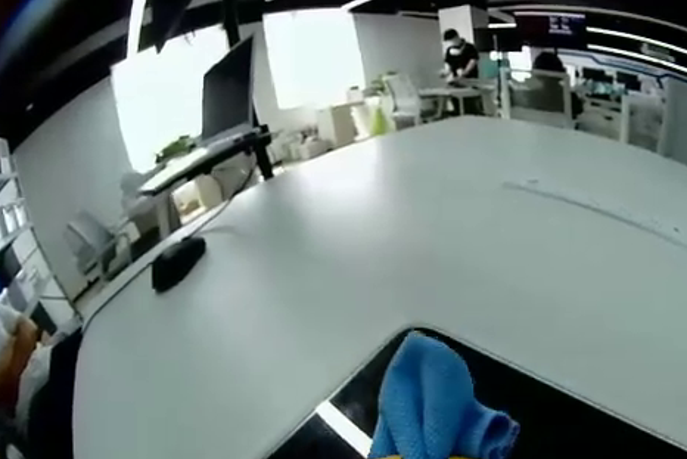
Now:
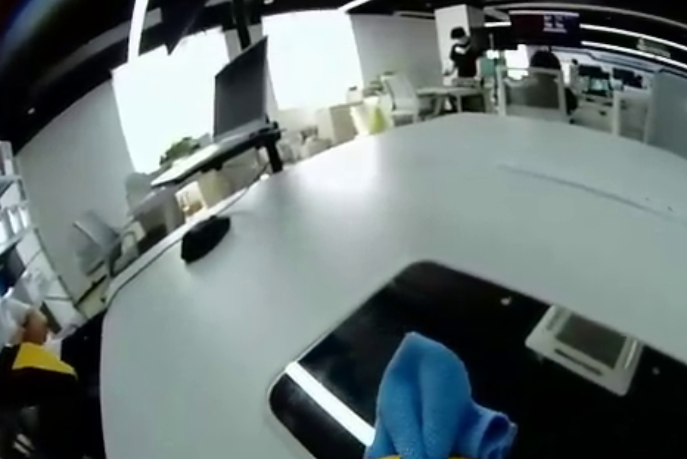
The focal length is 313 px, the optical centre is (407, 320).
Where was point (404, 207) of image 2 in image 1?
[397, 235]
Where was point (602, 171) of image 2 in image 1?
[619, 190]
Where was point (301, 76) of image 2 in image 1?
[302, 74]
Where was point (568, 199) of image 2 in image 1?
[586, 229]
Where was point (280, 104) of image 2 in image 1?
[280, 103]
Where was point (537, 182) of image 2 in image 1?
[550, 204]
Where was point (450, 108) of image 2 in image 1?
[452, 110]
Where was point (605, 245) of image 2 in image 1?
[631, 294]
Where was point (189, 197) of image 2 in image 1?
[186, 195]
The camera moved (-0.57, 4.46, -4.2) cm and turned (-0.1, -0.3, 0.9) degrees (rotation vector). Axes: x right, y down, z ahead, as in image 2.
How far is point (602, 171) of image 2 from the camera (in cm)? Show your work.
Match in image 1: (619, 190)
Lens distortion: too large to triangulate
Estimated depth ≈ 38.7 cm
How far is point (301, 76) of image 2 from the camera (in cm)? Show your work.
Match in image 1: (302, 74)
Lens distortion: too large to triangulate
Estimated depth ≈ 351.6 cm
